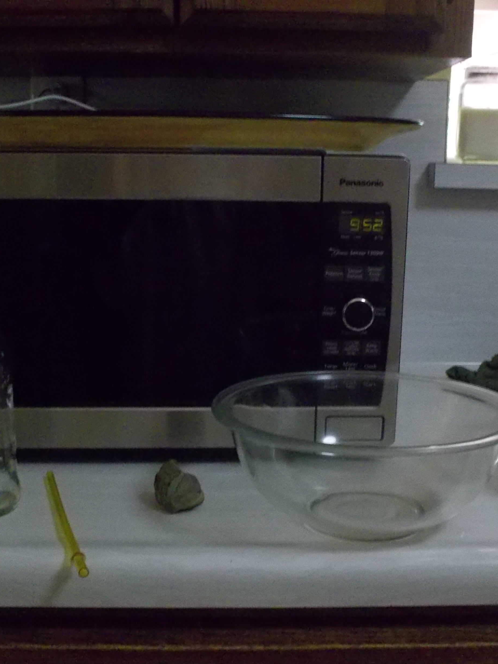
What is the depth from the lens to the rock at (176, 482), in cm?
70.8
